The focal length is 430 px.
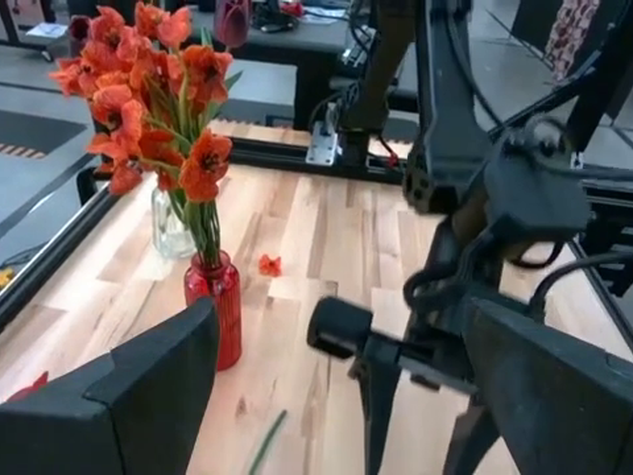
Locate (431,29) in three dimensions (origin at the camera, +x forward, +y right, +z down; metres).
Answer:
(0.389, 0.104, -0.188)

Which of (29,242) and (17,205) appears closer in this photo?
(29,242)

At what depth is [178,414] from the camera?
0.079 metres

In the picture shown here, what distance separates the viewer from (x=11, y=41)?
3.538 m

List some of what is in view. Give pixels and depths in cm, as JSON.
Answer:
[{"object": "red vase", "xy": [230, 317], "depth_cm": 41.0}]

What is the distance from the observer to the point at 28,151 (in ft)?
7.831

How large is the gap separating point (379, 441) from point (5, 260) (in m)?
1.951

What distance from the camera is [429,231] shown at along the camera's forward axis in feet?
2.244

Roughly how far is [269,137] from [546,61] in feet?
16.896

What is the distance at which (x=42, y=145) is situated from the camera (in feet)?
8.014

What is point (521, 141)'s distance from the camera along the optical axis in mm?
271

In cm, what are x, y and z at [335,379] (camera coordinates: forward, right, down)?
(45.2, 2.0, 15.0)

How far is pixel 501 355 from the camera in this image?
9.0cm

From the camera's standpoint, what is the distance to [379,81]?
24.42 inches

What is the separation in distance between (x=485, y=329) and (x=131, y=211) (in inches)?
25.24

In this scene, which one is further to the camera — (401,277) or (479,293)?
(401,277)

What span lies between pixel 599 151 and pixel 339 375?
3457mm

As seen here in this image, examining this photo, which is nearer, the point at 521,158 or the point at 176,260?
the point at 521,158
